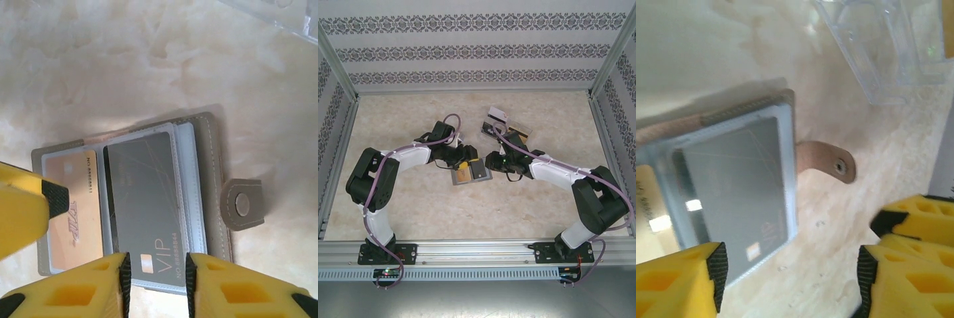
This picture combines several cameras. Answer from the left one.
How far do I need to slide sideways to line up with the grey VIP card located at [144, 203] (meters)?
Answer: Something like 0.008 m left.
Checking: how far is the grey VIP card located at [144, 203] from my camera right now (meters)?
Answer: Looks like 0.162 m.
